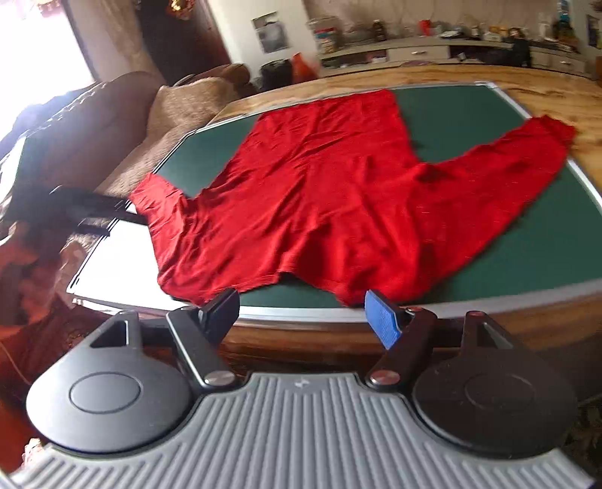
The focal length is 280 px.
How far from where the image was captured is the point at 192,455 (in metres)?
0.034

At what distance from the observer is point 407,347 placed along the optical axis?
0.070 metres

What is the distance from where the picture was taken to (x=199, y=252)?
0.348m

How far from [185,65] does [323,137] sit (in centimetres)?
292.7

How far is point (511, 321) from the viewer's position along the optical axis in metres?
0.187

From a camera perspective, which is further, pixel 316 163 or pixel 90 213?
pixel 316 163

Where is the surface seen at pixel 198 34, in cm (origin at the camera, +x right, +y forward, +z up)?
(-108.7, 221.9, 204.8)

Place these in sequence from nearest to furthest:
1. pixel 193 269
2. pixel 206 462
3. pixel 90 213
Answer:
pixel 206 462, pixel 90 213, pixel 193 269

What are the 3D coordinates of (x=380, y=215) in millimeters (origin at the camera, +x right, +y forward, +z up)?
(85, 303, 19)

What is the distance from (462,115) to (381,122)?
159 mm

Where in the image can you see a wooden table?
(545, 87)

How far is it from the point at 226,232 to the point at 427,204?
0.830 feet

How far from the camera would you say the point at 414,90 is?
0.551 meters

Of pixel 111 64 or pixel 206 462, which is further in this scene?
pixel 111 64

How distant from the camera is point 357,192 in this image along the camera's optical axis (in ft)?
1.125

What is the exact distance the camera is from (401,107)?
1.638ft

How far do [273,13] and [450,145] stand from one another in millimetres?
2232

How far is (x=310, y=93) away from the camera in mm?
752
